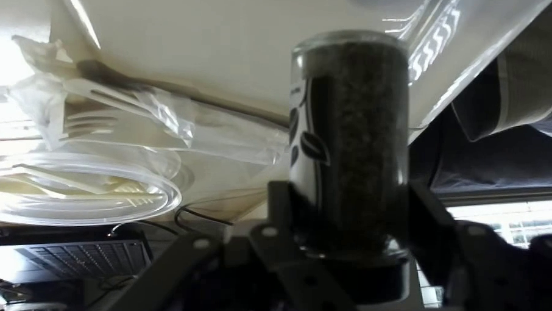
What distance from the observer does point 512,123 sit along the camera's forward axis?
1.971ft

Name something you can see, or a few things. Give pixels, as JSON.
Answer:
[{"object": "clear plastic wrapper", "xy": [229, 130]}]

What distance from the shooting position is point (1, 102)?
0.24m

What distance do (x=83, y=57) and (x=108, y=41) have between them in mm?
20

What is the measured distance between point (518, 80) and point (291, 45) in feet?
1.64

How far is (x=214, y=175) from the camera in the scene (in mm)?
386

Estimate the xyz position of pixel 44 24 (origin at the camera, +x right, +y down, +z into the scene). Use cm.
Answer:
(-9.7, -5.5, 18.6)

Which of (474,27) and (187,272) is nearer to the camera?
(187,272)

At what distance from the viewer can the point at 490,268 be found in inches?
4.02

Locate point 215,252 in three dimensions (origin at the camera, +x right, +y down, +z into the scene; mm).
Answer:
(-15, 25, 114)

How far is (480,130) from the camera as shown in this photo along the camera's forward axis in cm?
59.2

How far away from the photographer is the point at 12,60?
0.682 feet

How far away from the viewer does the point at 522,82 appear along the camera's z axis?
0.60 meters

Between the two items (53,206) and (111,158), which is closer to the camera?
(111,158)

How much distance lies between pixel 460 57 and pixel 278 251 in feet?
0.57

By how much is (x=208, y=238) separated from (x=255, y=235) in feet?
0.04

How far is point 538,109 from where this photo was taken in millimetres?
611

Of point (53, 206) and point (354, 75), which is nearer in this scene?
point (354, 75)
